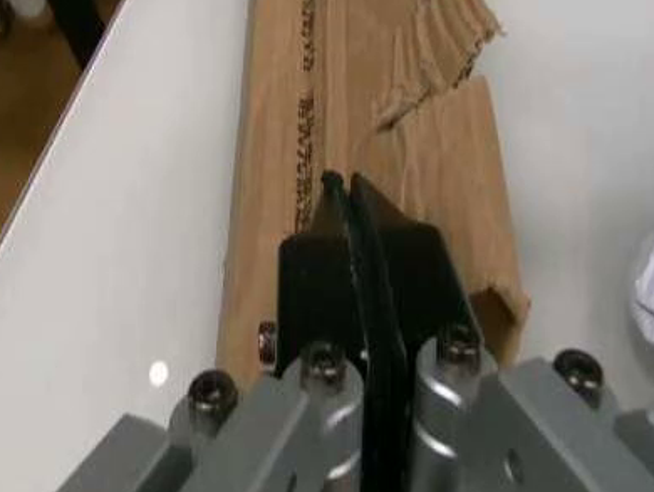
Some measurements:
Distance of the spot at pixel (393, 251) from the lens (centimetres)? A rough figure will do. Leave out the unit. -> 11
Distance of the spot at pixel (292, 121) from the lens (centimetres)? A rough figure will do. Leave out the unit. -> 18
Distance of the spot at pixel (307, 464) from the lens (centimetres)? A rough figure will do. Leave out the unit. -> 8
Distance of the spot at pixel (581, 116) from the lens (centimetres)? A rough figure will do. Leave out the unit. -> 22
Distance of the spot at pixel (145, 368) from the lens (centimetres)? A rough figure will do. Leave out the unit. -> 21
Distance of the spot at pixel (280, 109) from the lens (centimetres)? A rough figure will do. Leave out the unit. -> 19
